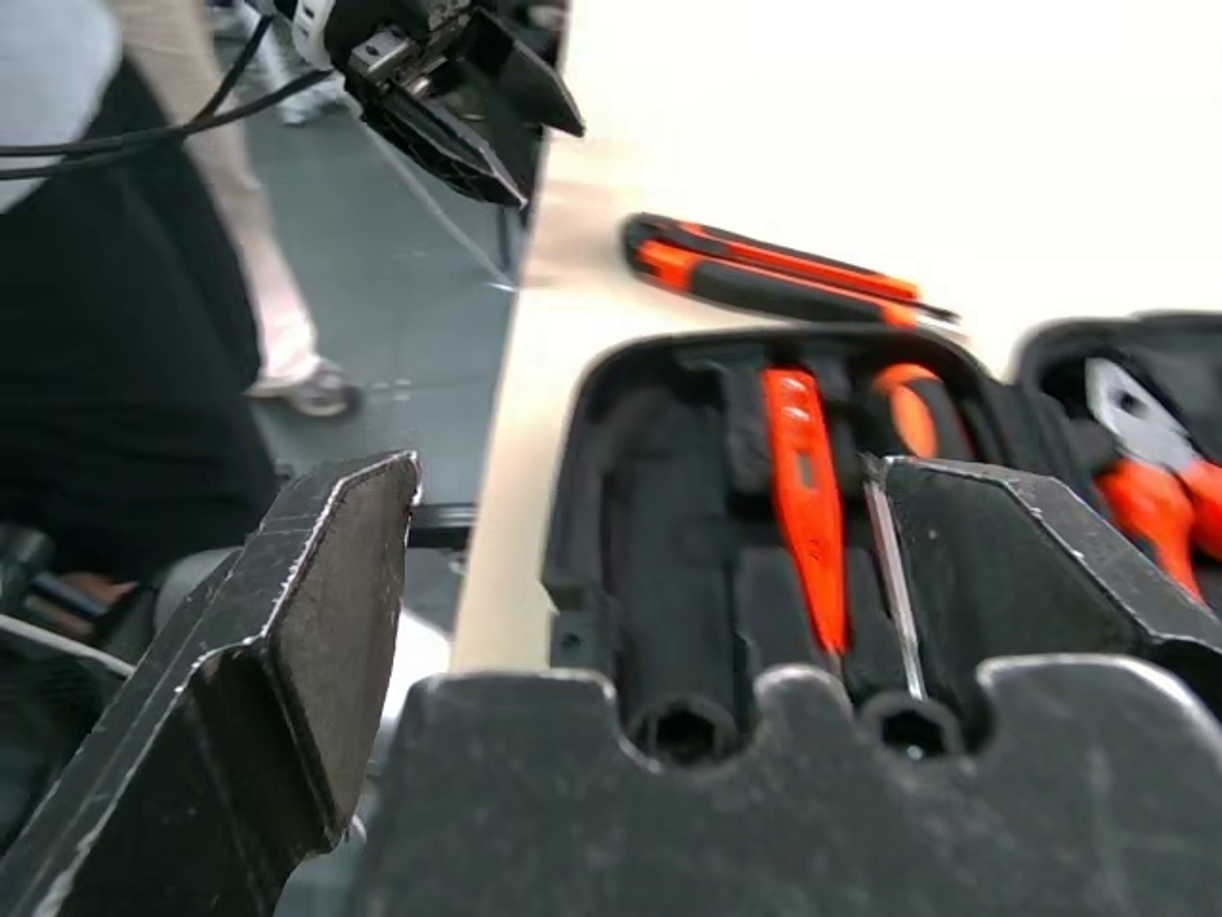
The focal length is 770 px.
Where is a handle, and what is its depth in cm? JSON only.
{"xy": [1152, 507], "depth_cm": 21.7}
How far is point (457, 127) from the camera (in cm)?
33.6
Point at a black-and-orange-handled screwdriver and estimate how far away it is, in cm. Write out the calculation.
Location: (909, 405)
Edges: (874, 434), (953, 404)
Size in pixels = sqrt((953 - 874)^2 + (434 - 404)^2) = 85 px
Actual size ≈ 2.8 cm
Distance = focal length * actual size / size in pixels = 770 * 2.8 / 85 = 25.4 cm
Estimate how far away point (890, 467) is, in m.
0.099
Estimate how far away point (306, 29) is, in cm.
30.6
